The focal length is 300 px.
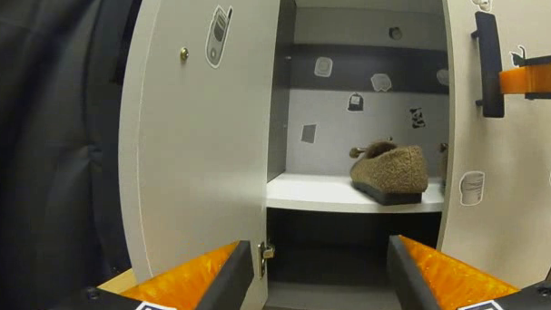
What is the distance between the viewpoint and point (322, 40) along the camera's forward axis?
61.2 centimetres

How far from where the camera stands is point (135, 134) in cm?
13.1

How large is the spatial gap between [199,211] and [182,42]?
130 mm

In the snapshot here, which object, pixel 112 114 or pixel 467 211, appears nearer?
pixel 467 211

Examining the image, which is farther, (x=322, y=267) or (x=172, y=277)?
(x=322, y=267)

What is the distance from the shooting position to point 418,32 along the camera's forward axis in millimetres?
560

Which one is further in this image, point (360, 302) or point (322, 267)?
point (322, 267)

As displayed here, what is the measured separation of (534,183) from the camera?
29.0 centimetres

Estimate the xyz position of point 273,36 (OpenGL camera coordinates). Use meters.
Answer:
(-0.006, 0.178, -0.358)

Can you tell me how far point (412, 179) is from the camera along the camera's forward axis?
0.320m

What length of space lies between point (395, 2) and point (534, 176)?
50.3cm

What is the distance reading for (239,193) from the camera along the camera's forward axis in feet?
0.947

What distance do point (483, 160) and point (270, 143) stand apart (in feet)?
1.111

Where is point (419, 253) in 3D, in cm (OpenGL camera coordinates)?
(6.7, -5.8, -12.2)

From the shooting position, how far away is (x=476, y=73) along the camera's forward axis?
0.951 feet

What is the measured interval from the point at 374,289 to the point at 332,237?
227 mm

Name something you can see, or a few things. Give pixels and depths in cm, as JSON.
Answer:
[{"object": "shelf", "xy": [321, 195], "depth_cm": 42.3}]

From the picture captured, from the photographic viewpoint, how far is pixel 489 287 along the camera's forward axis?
0.257 feet
